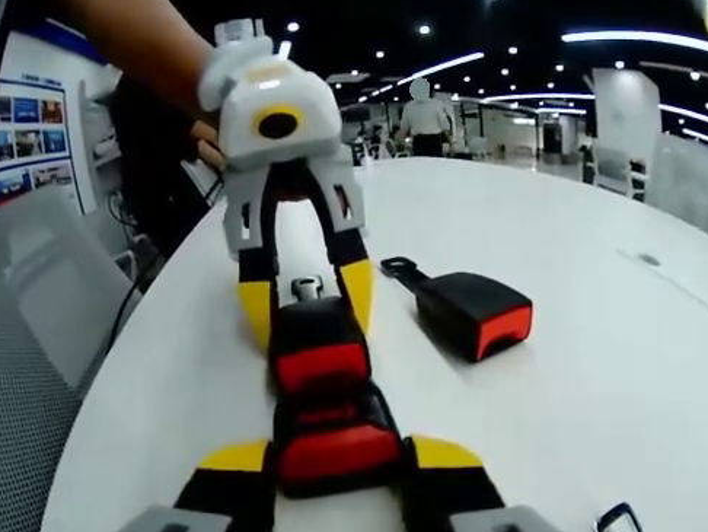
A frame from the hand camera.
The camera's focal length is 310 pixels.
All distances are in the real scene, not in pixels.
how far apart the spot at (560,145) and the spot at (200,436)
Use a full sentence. The actual distance between the spot at (560,145) and the spot at (200,436) is close to 6.603 metres.
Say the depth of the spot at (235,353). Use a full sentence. In this image, the depth of the spot at (235,353) is roughly 0.192 metres.
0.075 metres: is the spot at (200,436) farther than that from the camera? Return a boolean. True
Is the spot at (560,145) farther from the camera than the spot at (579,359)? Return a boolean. True
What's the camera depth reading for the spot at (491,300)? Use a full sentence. The spot at (491,300) appears at a camera distance of 0.166 metres.
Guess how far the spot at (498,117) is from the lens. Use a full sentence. The camera sees the spot at (498,117) at a depth of 5.337 metres.
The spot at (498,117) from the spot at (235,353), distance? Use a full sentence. The spot at (235,353) lies at a distance from the spot at (498,117) of about 6.791 metres.
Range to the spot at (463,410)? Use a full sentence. Looking through the camera, the spot at (463,410) is about 0.132 metres away.
